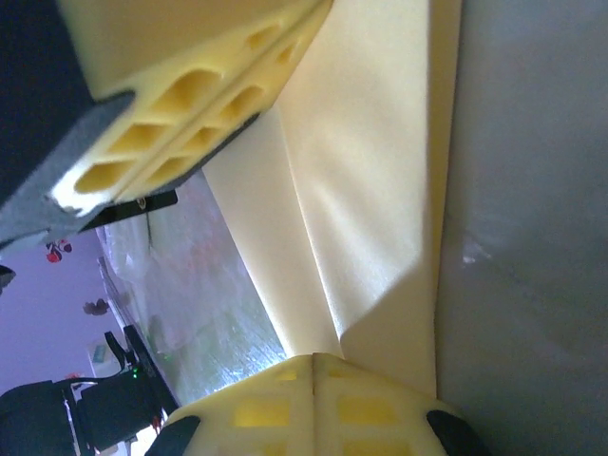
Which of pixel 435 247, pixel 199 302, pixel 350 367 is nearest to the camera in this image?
pixel 435 247

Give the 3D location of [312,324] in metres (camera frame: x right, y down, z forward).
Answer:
(0.001, 0.025, 0.098)

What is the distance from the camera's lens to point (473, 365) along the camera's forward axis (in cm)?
6.0

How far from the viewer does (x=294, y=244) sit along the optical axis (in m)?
0.096

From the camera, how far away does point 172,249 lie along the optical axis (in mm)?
200

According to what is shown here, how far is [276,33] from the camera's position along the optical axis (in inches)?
2.27

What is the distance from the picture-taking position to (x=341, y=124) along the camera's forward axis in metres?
0.070

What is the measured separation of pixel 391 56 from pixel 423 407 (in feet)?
0.194

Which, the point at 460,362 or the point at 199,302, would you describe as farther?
the point at 199,302

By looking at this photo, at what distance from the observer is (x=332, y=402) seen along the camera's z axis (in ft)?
0.223

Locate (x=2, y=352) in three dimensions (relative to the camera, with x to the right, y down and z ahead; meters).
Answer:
(-0.474, 0.194, 0.570)

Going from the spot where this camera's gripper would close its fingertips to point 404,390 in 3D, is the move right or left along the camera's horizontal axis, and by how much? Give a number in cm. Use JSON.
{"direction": "right", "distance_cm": 1.7}

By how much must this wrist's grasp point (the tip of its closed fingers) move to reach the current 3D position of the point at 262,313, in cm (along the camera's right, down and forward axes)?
(-1.6, -0.8, 3.1)

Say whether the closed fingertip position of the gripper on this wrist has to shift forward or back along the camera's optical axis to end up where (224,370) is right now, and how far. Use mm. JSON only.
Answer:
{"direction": "forward", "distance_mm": 85}

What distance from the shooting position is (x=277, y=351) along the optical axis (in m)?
0.122

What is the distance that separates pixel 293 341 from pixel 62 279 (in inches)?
24.65

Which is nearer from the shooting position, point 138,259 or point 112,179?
point 112,179

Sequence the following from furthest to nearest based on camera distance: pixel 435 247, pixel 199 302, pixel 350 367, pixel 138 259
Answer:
pixel 138 259
pixel 199 302
pixel 350 367
pixel 435 247

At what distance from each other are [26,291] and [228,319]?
0.581 meters

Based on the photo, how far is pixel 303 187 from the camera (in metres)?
0.084

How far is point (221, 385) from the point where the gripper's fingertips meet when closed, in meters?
0.114

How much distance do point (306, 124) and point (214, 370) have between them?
0.156 m

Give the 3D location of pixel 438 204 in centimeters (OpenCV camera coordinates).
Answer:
(2.1, -0.4, 5.8)

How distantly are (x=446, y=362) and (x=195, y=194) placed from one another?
0.115 metres

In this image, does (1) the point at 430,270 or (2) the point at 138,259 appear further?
(2) the point at 138,259

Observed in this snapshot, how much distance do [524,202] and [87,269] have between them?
0.694 metres

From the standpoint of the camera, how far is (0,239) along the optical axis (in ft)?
0.203
